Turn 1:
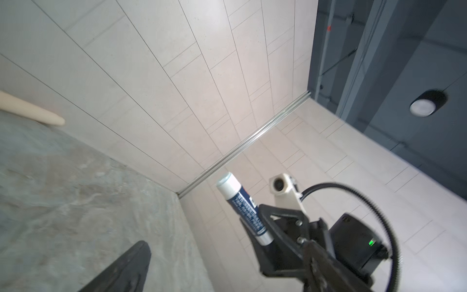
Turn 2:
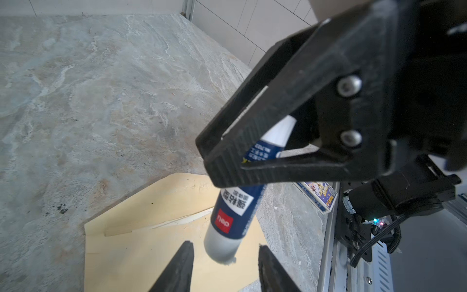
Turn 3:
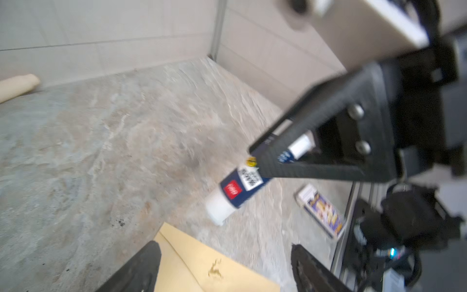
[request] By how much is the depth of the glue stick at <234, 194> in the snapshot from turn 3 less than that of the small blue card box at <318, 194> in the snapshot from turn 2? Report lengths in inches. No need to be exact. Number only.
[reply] 8
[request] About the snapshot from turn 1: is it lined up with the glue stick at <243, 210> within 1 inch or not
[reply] no
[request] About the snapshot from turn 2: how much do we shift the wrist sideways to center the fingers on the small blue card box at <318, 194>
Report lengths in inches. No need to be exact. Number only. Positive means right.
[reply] +8
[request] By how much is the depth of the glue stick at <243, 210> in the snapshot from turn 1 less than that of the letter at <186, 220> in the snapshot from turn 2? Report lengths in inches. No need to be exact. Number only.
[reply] 2
